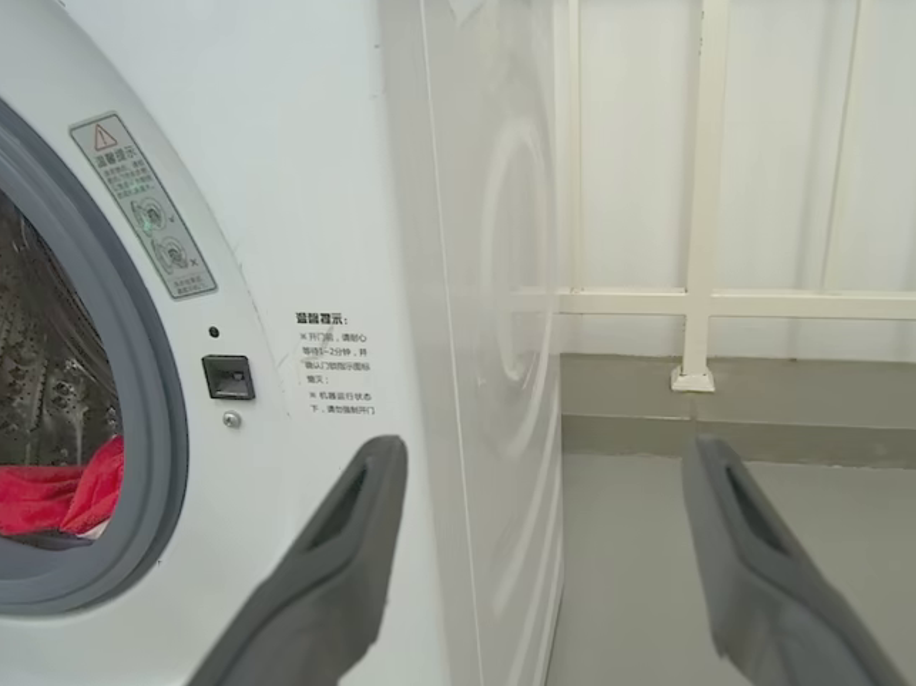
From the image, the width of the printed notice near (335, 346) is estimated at 0.031 m.
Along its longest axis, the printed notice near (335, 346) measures 0.046 m.
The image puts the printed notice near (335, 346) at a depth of 0.291 m.
